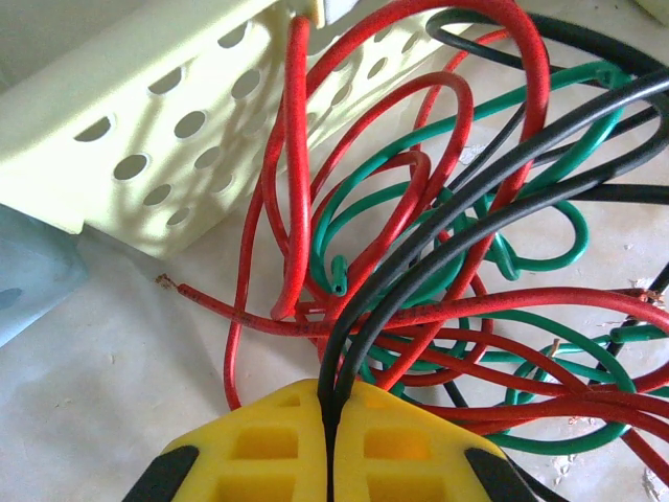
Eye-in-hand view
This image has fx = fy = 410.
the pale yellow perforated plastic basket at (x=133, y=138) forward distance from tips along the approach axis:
7 mm.
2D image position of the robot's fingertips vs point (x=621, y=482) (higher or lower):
Higher.
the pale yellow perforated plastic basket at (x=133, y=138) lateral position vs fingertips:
37 mm left.
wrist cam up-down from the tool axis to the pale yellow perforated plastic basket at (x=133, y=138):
58 mm up.
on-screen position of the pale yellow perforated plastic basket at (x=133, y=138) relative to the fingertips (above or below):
Above.
